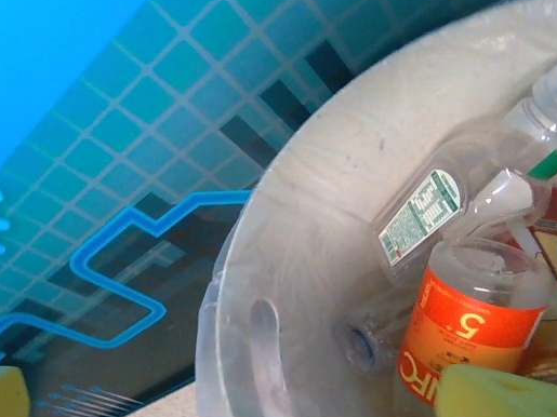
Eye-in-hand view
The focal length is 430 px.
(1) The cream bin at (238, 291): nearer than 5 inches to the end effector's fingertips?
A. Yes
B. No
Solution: B. No
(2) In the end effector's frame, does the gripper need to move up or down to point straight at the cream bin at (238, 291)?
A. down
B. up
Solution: A. down
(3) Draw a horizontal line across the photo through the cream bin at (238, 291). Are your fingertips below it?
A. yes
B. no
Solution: A. yes
